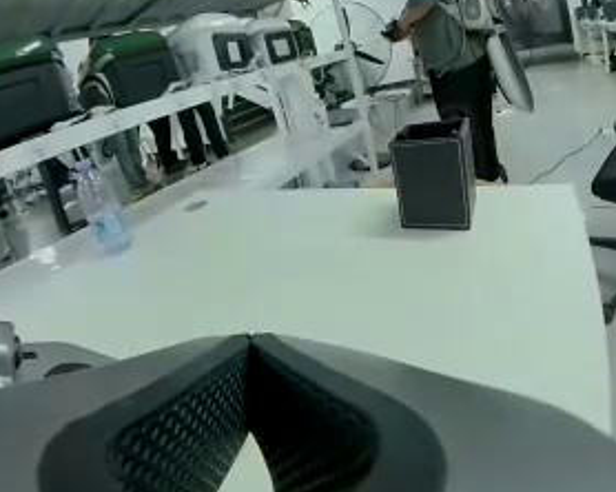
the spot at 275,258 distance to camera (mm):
465
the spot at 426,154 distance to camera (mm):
365
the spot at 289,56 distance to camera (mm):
1332
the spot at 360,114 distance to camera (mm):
1773
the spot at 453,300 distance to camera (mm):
318
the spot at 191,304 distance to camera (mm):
407
